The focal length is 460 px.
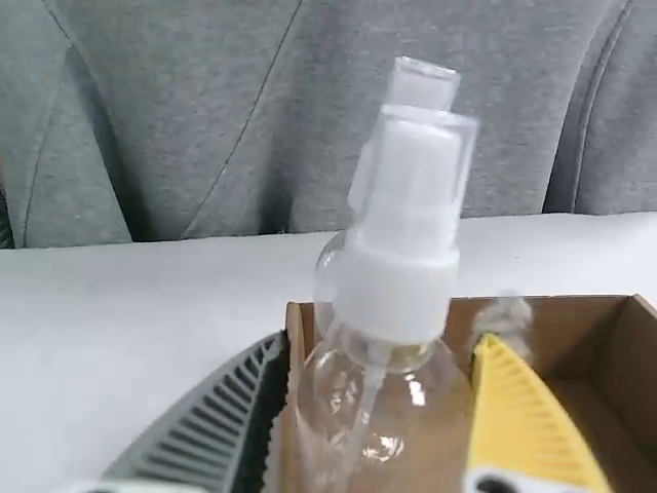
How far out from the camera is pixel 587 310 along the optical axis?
21.5cm

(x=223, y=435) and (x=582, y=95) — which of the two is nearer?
(x=223, y=435)

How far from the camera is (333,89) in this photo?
30.1 centimetres

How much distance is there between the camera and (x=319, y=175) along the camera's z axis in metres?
0.339

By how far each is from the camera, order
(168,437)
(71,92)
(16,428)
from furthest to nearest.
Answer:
(71,92)
(16,428)
(168,437)

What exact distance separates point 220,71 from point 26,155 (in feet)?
0.477

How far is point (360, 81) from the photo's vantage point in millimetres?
298

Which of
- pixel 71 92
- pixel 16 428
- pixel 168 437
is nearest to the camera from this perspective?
pixel 168 437

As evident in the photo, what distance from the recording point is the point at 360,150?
325mm

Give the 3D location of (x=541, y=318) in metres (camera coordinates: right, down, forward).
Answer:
(0.099, 0.033, 0.218)

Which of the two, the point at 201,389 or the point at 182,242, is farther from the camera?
the point at 182,242

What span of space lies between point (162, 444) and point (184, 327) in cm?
19.3

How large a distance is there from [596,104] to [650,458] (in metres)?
0.251

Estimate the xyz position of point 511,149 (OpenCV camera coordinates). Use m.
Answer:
(0.134, -0.073, 0.342)

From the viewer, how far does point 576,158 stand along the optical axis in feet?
1.216

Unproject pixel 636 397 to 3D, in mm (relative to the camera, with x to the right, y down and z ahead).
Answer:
(133, 65, 201)

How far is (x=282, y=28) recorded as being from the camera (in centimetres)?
27.5

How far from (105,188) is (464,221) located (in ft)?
0.902

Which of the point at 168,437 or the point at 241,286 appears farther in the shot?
the point at 241,286

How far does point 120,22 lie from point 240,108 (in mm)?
82

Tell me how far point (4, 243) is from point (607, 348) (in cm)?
40.5

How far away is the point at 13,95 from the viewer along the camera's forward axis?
0.292 meters

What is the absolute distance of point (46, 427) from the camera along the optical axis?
21.3 centimetres
